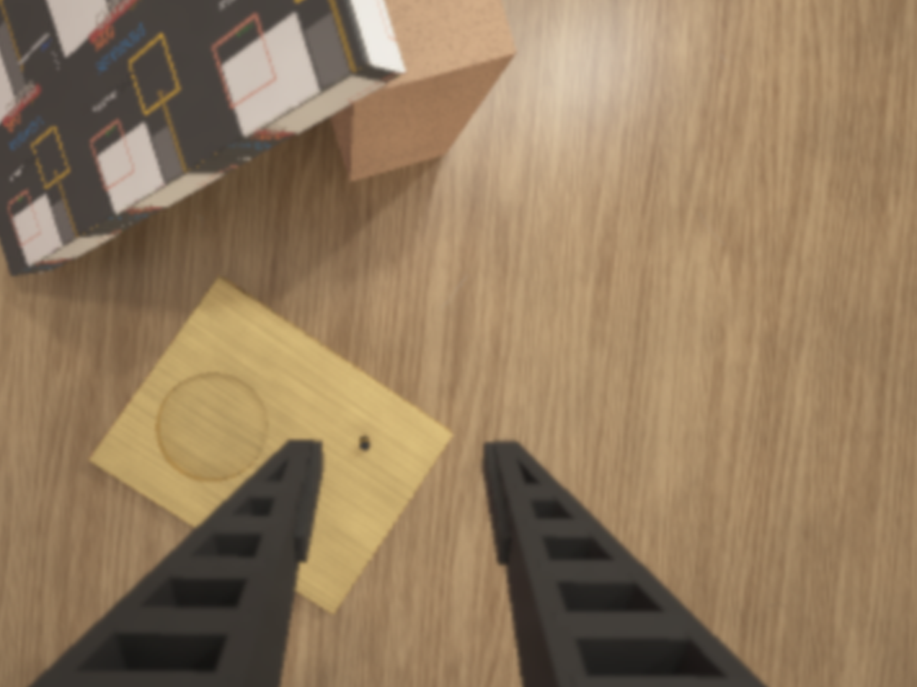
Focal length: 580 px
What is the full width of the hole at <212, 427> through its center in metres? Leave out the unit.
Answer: 0.05
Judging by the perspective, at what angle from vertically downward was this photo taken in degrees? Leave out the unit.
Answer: 12
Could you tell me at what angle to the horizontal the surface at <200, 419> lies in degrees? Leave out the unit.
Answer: 0
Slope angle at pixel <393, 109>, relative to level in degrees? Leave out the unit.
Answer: 90
